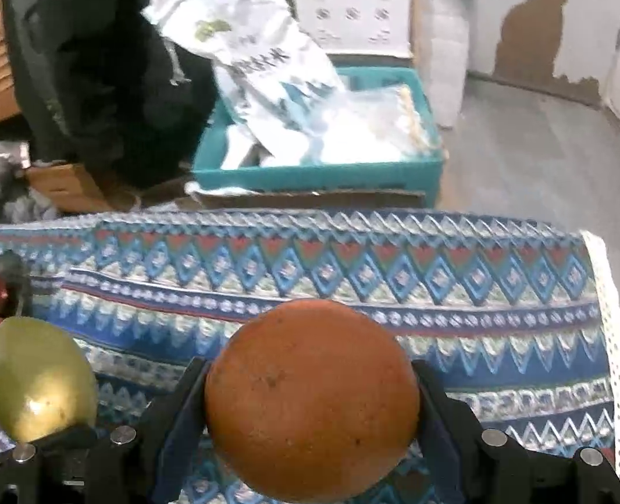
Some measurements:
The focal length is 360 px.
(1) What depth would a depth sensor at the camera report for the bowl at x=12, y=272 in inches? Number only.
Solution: 14.1
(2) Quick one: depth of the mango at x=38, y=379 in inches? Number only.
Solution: 4.5
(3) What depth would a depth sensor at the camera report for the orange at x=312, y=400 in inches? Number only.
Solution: 3.2
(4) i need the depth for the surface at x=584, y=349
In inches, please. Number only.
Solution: 9.8
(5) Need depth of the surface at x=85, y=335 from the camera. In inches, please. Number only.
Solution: 12.4
